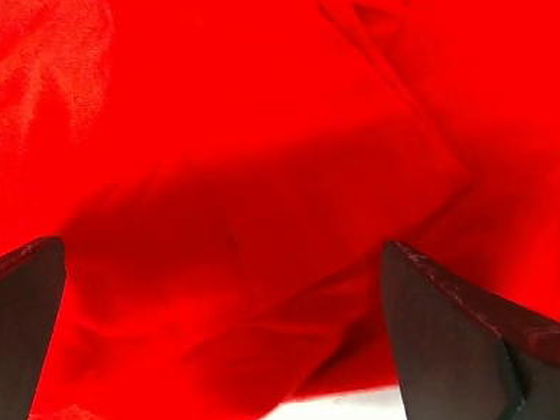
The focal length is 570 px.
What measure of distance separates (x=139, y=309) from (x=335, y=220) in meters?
0.065

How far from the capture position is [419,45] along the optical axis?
142mm

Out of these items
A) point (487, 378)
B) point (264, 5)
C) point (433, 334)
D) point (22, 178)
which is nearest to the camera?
point (487, 378)

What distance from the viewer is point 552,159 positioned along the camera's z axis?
14.9 cm

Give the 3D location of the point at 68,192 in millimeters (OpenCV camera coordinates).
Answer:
(-64, -5, 166)

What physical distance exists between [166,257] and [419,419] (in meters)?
0.083

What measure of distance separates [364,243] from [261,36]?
6.2 centimetres

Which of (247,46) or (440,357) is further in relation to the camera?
(247,46)

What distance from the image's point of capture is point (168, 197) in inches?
6.40

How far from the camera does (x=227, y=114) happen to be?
0.153 m

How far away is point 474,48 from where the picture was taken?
141 mm

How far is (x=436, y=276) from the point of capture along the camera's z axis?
4.55 inches

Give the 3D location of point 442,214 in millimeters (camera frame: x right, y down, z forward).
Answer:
(44, 1, 158)

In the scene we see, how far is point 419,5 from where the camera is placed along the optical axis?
5.44 inches

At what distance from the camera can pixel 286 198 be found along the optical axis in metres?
0.158

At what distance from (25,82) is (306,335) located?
109 mm

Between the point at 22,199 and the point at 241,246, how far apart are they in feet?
0.232

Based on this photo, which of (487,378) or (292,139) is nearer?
(487,378)

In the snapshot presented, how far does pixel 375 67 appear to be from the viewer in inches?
5.69

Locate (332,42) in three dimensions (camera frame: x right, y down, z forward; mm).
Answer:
(13, -43, 144)

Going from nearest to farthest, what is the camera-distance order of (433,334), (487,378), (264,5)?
1. (487,378)
2. (433,334)
3. (264,5)

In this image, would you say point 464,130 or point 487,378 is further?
point 464,130

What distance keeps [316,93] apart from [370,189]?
0.097 ft
